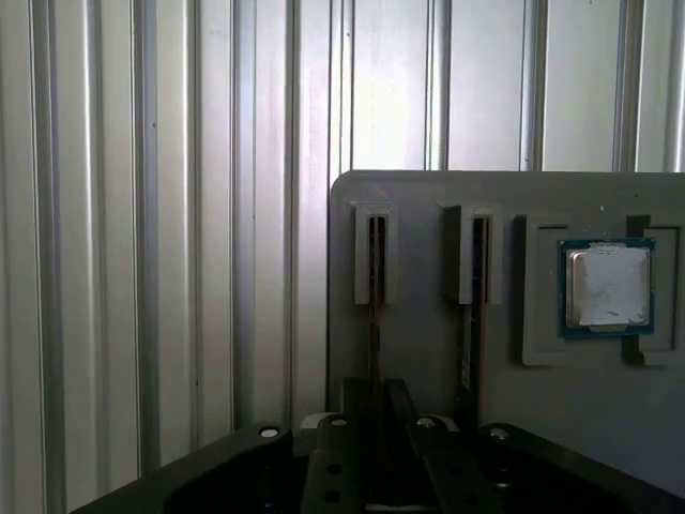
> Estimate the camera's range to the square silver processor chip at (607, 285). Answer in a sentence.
In this image, the depth of the square silver processor chip at (607, 285) is roughly 0.156 m.
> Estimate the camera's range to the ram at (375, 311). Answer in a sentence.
In this image, the depth of the ram at (375, 311) is roughly 0.163 m.
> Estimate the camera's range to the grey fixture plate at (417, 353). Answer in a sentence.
In this image, the depth of the grey fixture plate at (417, 353) is roughly 0.169 m.
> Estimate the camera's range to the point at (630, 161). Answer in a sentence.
In this image, the depth of the point at (630, 161) is roughly 0.171 m.
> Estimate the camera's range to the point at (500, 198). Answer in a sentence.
In this image, the depth of the point at (500, 198) is roughly 0.165 m.
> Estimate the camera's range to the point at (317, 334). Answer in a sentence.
In this image, the depth of the point at (317, 334) is roughly 0.172 m.
